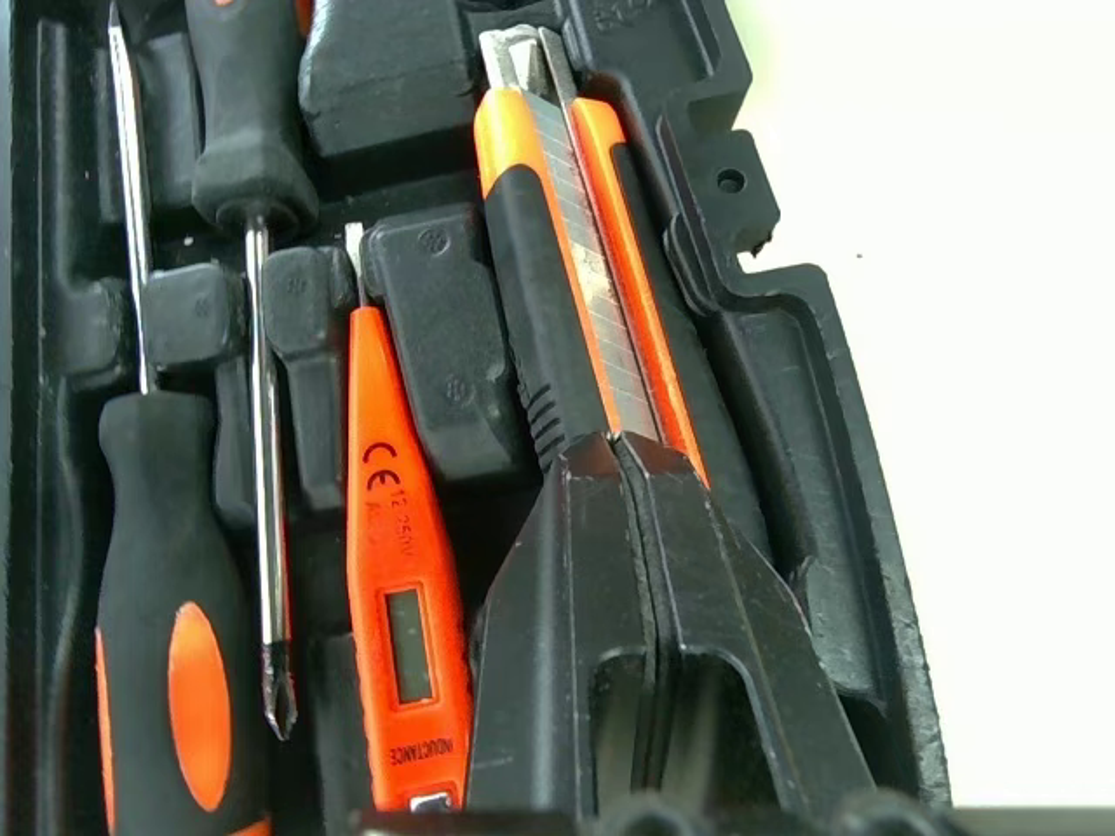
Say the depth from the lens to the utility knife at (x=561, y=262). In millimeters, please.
about 115 mm
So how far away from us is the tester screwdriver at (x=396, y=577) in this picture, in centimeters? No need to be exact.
about 11 cm
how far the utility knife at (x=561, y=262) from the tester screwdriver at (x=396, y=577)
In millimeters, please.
about 58 mm
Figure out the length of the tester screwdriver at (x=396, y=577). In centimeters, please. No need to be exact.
about 8 cm
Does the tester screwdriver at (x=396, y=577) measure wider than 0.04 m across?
no
